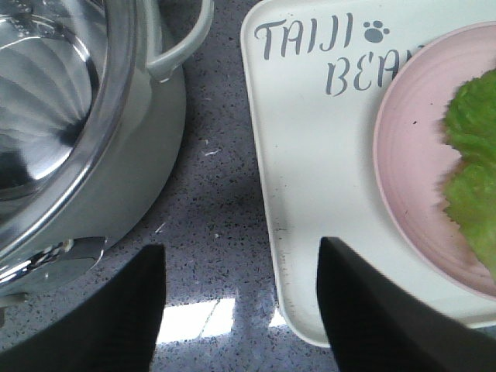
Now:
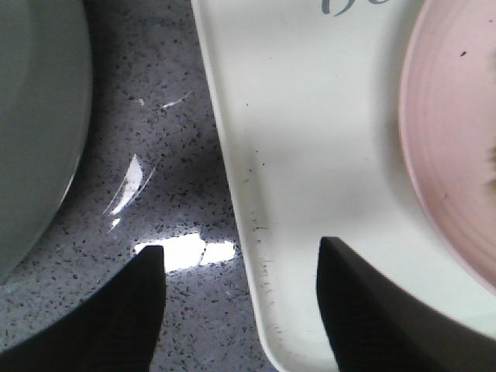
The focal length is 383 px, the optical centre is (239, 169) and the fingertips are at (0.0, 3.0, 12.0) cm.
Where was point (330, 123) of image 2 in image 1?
[330, 161]
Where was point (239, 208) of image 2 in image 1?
[268, 212]
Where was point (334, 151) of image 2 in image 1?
[332, 179]
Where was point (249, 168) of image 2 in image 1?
[276, 188]
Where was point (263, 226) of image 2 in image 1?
[283, 228]
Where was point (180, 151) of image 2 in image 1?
[229, 175]
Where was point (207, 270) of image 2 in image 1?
[242, 259]
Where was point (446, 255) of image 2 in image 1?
[410, 253]
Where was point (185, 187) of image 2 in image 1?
[231, 199]
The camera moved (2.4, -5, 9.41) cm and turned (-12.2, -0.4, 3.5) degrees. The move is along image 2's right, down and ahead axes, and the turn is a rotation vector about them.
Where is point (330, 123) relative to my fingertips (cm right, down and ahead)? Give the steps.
Match in image 1: (330, 161)
Lens distortion: small
Corrected for the turn = (330, 161) rotated by (12.2, 0.4, -3.5) degrees = (332, 72)
Disparity in y = 72 - 123 = -51 px
Pixels from centre = 72 - 169 = -97 px
Depth = (focal length * move down - pixels from centre * move ahead) / disparity = (383 * (-5) - (-97) * 9.41) / (-51) = (-1915 - (-912.77)) / (-51) = -1002.23 / (-51) = 19.7 cm
Right of the camera = (x - centre x) * depth / focal length = (330 - 239) * 19.7 / 383 = 4.7 cm
Down from the camera = (y - centre y) * depth / focal length = (123 - 169) * 19.7 / 383 = -2.4 cm
Offset = (right, down, depth) - fingertips = (4.7, -2.4, 19.7) - (0.0, 3.0, 12.0) = (4.7, -5.4, 7.7) cm
If I closed now, would that point be between the fingertips? no
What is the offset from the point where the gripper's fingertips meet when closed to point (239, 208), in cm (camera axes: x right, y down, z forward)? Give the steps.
Match in image 1: (268, 212)
Lens distortion: small
Corrected for the turn = (268, 212) rotated by (12.2, 0.4, -3.5) degrees = (271, 128)
Disparity in y = 128 - 208 = -80 px
Pixels from centre = 128 - 169 = -41 px
Depth = (focal length * move down - pixels from centre * move ahead) / disparity = (383 * (-5) - (-41) * 9.41) / (-80) = (-1915 - (-385.81)) / (-80) = -1529.19 / (-80) = 19.1 cm
Right of the camera = (x - centre x) * depth / focal length = (239 - 239) * 19.1 / 383 = 0.0 cm
Down from the camera = (y - centre y) * depth / focal length = (208 - 169) * 19.1 / 383 = 1.9 cm
Offset = (right, down, depth) - fingertips = (0.0, 1.9, 19.1) - (0.0, 3.0, 12.0) = (0.0, -1.1, 7.1) cm
If I closed now, would that point be between the fingertips? no
